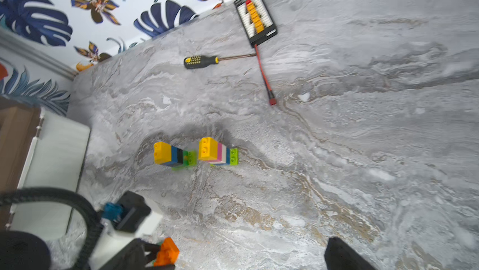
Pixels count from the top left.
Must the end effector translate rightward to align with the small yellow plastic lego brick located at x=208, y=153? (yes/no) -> no
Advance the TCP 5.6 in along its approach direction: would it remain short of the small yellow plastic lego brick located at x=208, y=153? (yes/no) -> yes
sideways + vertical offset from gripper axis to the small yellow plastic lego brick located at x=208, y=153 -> 2.1 in left / 2.7 in down
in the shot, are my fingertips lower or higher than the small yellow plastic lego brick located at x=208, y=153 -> lower
